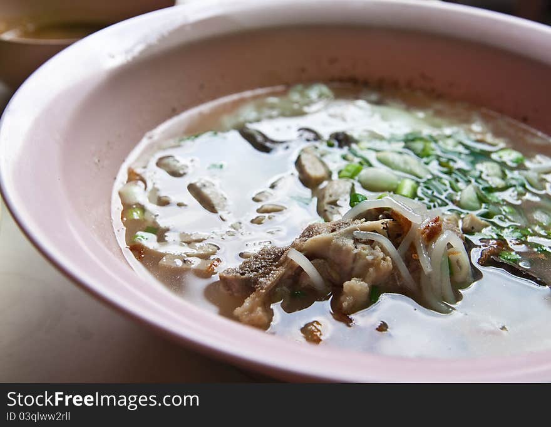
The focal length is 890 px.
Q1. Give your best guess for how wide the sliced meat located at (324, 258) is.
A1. The sliced meat located at (324, 258): about 2.6 centimeters.

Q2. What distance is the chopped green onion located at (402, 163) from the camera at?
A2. Its depth is about 32.6 centimeters.

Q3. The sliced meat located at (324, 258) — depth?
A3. Its depth is about 26.7 centimeters.

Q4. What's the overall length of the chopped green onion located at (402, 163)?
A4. around 2.1 centimeters

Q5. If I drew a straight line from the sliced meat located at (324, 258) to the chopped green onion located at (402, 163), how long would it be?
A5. It's about 7.4 centimeters.

